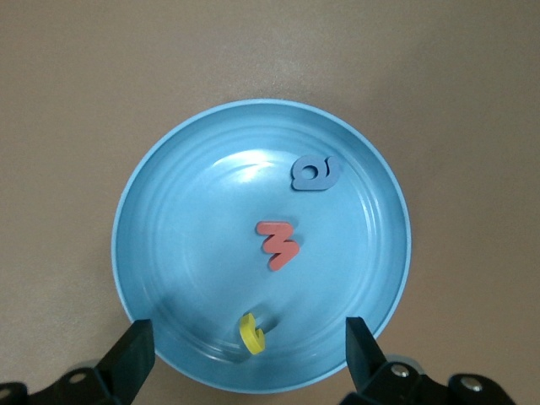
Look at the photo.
Check which is nearer my gripper tips — the blue letter at (315, 173) or the yellow letter at (252, 332).
Options: the blue letter | the yellow letter

the yellow letter

How far to the side of the end effector does the red letter at (278, 245) lie?

right 1.6cm

What is the depth gap between the gripper fingertips and the red letter at (278, 245), along the approach direction only?
Options: 10.8cm | 6.9cm

6.9cm

